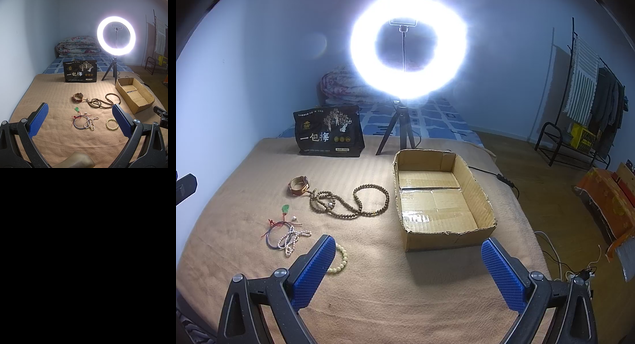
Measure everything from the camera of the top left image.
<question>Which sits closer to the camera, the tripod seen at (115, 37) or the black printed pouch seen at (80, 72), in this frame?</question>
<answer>The tripod, by the look of it.</answer>
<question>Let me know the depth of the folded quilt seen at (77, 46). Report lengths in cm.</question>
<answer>Somewhere near 112.7 cm.</answer>
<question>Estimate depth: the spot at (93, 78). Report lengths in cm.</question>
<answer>It's about 57.5 cm away.</answer>
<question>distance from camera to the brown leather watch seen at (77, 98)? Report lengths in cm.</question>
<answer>Roughly 45.2 cm.</answer>
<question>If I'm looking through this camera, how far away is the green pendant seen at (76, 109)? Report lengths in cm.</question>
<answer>Approximately 38.4 cm.</answer>
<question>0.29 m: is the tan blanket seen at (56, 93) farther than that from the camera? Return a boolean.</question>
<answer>True</answer>
